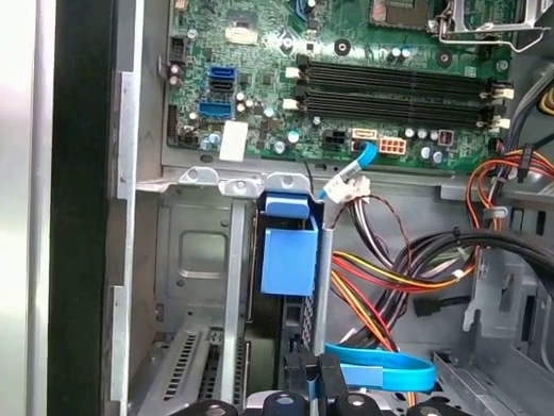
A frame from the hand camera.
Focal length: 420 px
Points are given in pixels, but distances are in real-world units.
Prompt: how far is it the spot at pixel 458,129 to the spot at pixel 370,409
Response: The actual distance between the spot at pixel 458,129 and the spot at pixel 370,409 is close to 25.1cm.

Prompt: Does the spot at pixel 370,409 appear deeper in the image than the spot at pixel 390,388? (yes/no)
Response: No.

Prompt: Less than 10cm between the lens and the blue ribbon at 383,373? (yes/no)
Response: No.

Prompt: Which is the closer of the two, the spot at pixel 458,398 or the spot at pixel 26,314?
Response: In this photo, of the spot at pixel 458,398 and the spot at pixel 26,314, the one closer to the camera is the spot at pixel 458,398.

